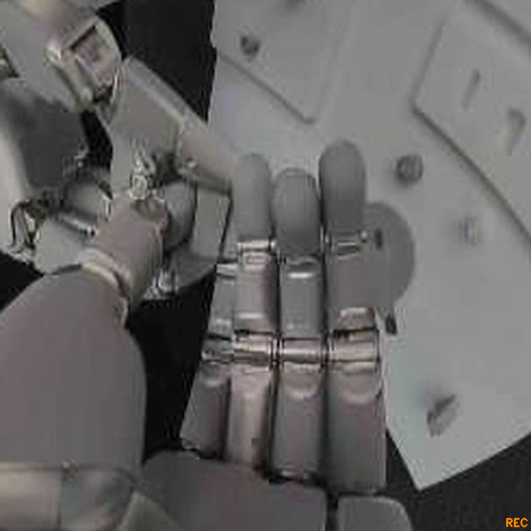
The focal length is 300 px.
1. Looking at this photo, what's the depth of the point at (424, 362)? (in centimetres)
21.0 centimeters
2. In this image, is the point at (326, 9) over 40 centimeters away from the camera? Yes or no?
no
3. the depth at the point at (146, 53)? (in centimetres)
44.3 centimeters
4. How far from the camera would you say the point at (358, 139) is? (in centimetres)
21.7 centimeters
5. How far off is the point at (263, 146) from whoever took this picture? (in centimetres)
29.5 centimeters
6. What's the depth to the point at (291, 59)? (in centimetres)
22.4 centimeters
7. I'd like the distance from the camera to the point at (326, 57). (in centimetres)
20.2 centimeters
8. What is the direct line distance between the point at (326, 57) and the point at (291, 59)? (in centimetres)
3.4 centimeters
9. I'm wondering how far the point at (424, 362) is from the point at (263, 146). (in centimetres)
21.2 centimeters
